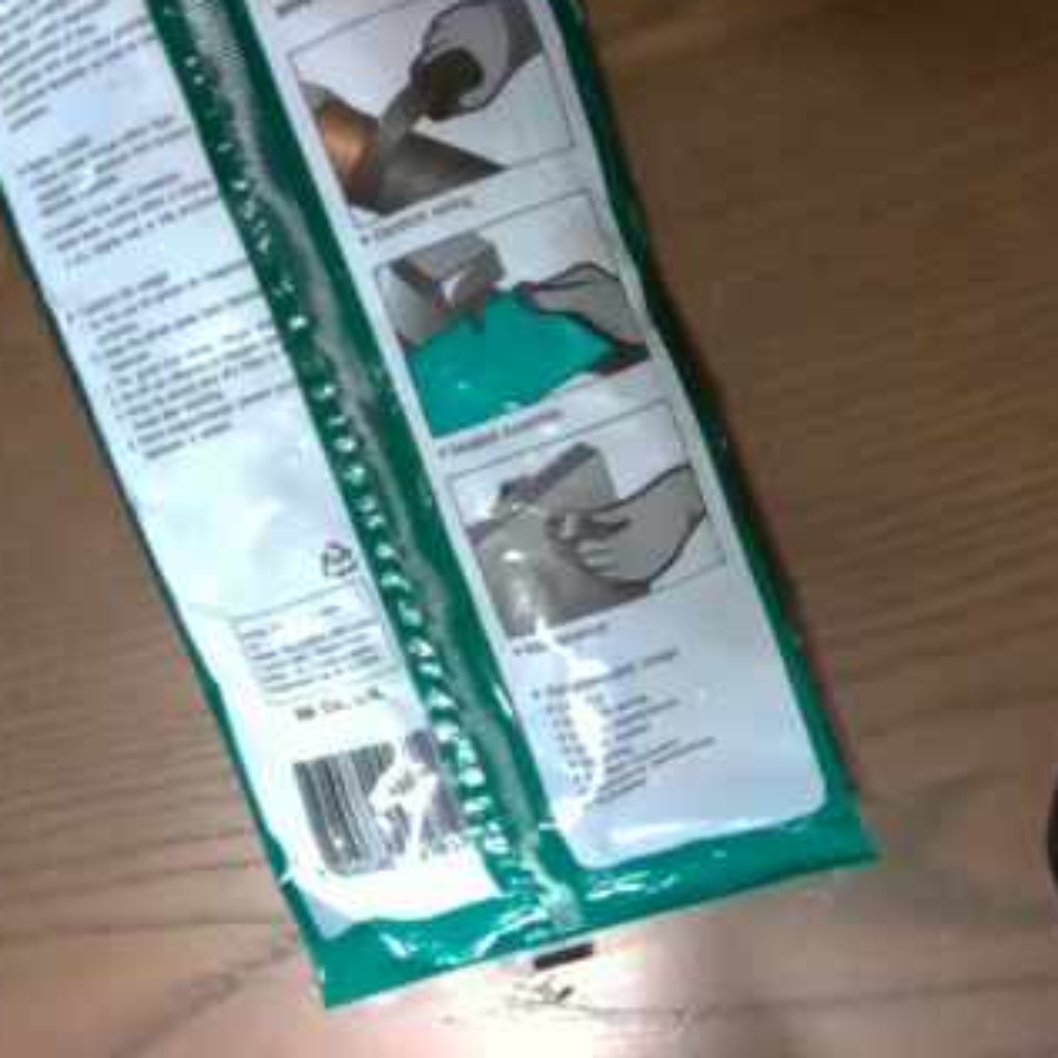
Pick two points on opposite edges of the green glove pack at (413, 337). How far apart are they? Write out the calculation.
True span ≈ 12.9 cm
Edges: (108, 451), (648, 250)
Span in the image = sqrt((648 - 108)^2 + (451 - 250)^2) = 576 px
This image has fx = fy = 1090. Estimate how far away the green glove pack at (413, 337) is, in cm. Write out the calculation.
Distance from the camera = focal length * true span / span in the image = 1090 * 12.9 / 576 = 24.4 cm
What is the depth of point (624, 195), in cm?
23.2
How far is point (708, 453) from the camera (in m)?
0.23
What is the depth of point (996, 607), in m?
0.25
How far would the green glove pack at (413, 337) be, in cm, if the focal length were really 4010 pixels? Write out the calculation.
Distance from the camera = focal length * true span / span in the image = 4010 * 12.9 / 576 = 89.8 cm
